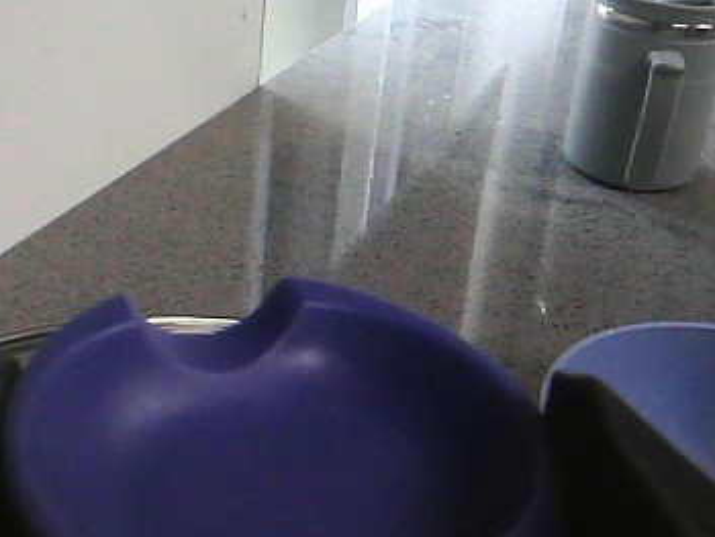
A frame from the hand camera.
how much distance between gripper fingers and the blue bowl at (307,491) Answer: 0.016 meters.
